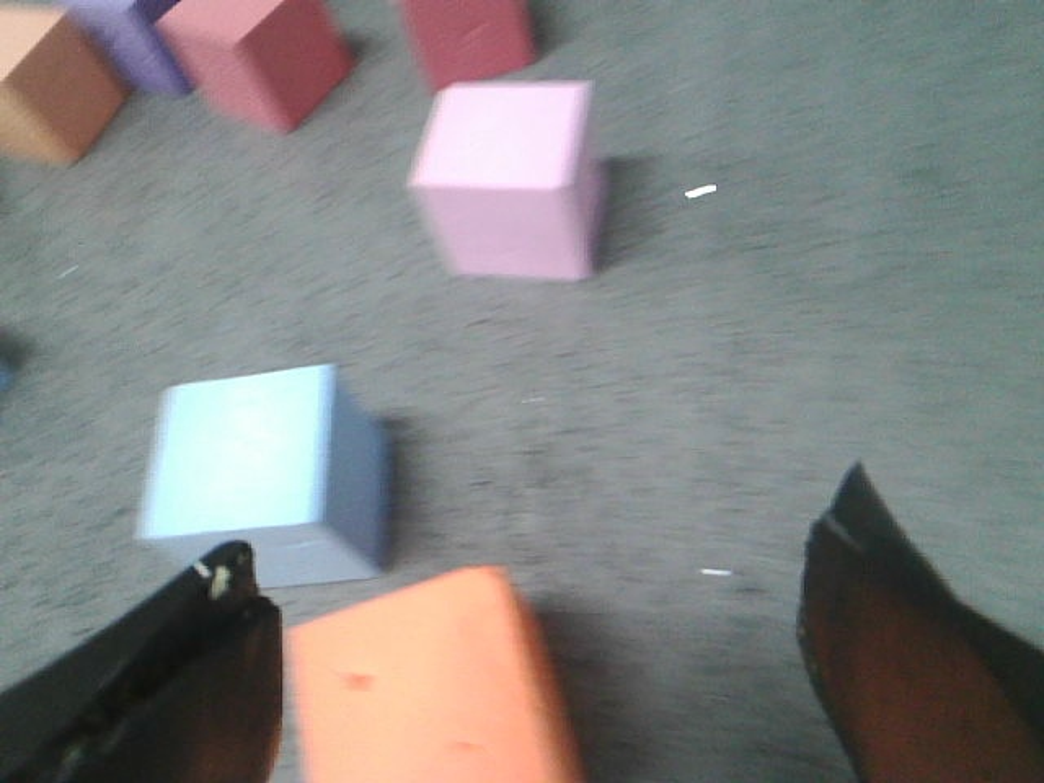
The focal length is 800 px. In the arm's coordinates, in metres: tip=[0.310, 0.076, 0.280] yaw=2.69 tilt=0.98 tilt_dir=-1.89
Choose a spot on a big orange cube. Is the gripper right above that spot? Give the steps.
Big orange cube: at (426, 681)
Spot straight below the gripper: (648, 776)
Error right in the image ~ -0.053 m
Error up in the image ~ 0.016 m
Image right, in the arm's axes = (cos(yaw), sin(yaw)) = (cos(2.69), sin(2.69)) = (-0.900, 0.436)
Image up, in the arm's axes = (-sin(yaw), cos(yaw)) = (-0.436, -0.900)
Move = error right * image right + error up * image up = -0.053 * (-0.900, 0.436) + 0.016 * (-0.436, -0.900) = (0.041, -0.038) m
Goal = tip + move = (0.310, 0.076) + (0.041, -0.038) = (0.351, 0.038) m
Distance to move = sqrt(0.041**2 + (-0.038)**2) = 0.056 m
Lined up (within 0.02 m)? 0.056 >= 0.02, so no
